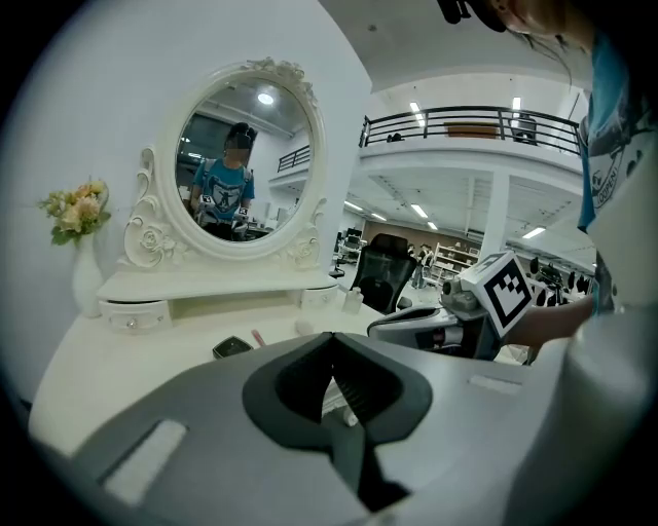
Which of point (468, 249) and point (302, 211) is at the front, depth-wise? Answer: point (302, 211)
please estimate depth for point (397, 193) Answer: 12.2 feet
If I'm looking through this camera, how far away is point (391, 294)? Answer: 4.1 feet
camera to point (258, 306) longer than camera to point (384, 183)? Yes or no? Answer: no
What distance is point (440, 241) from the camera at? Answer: 15.3 feet
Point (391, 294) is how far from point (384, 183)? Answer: 10.3 feet
